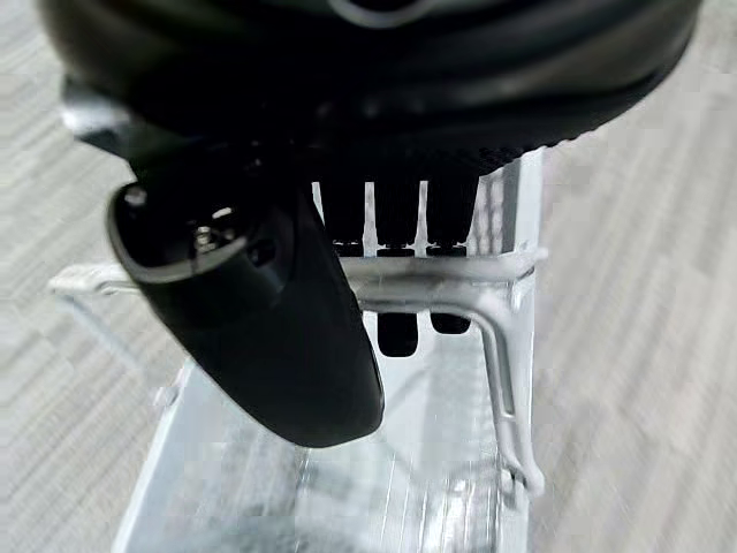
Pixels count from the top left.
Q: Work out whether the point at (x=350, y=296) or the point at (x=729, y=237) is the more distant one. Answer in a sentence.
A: I think the point at (x=729, y=237).
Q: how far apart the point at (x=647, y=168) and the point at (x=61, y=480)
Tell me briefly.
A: 135.6 centimeters or so.
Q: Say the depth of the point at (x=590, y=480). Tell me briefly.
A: Estimated at 54.4 centimeters.
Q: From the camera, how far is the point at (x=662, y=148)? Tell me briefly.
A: Looks like 82.9 centimeters.
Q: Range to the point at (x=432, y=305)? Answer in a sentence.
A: The camera is 10.4 centimeters from the point at (x=432, y=305).
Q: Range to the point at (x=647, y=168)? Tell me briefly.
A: Approximately 80.6 centimeters.
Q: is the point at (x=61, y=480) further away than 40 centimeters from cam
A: yep
